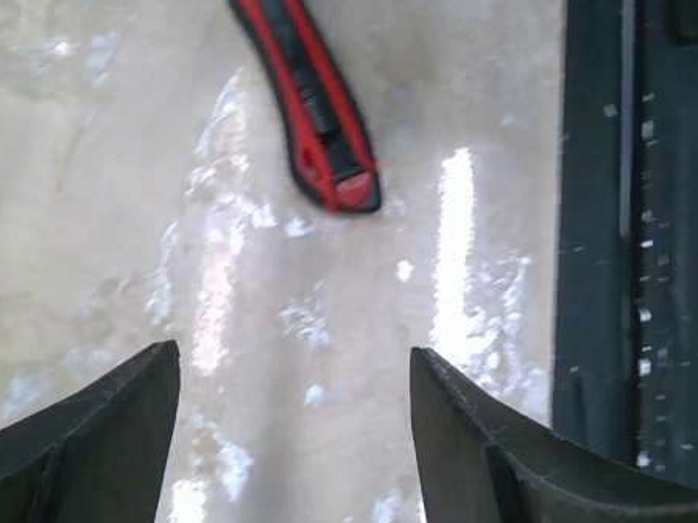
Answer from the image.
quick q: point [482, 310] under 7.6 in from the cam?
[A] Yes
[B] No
[B]

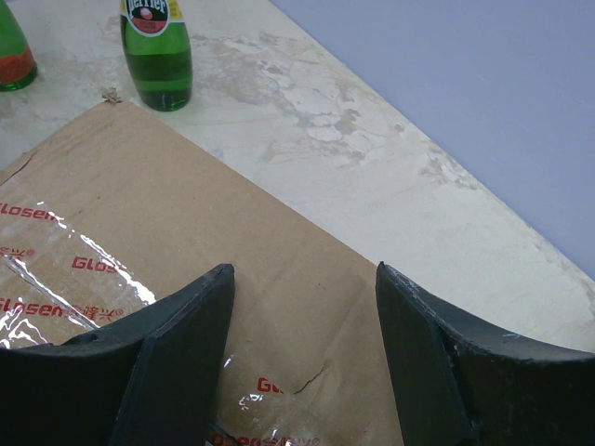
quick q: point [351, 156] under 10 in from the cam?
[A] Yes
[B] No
[B]

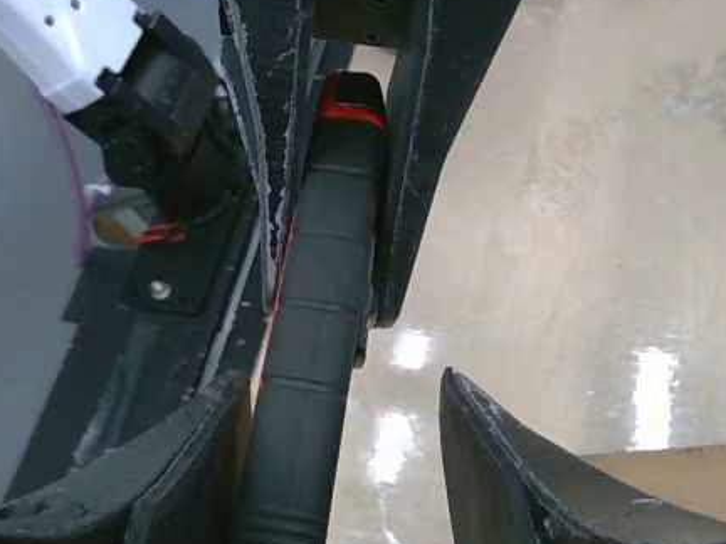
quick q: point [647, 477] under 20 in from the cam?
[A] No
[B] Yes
[B]

